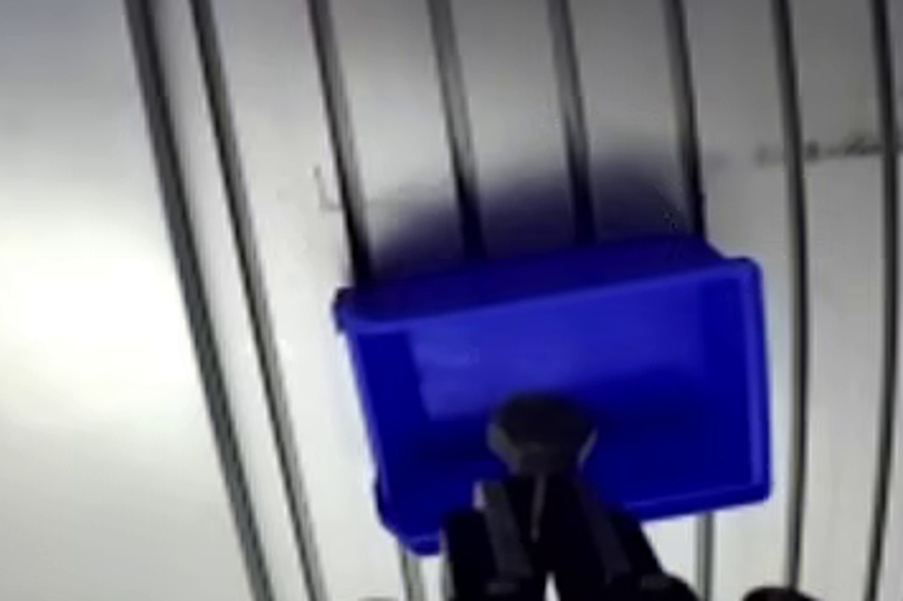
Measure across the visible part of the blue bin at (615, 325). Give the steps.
True span ≈ 16.9 cm
Edge pixels: (367, 421), (765, 359)
Span in pixels = sqrt((765 - 367)^2 + (421 - 359)^2) = 403 px
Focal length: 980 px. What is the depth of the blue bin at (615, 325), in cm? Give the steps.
Distance = focal length * true span / span in pixels = 980 * 16.9 / 403 = 41.1 cm
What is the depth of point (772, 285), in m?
0.417
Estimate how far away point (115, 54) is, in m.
0.384
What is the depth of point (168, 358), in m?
0.436
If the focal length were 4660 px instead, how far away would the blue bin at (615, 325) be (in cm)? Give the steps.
Distance = focal length * true span / span in pixels = 4660 * 16.9 / 403 = 195.4 cm
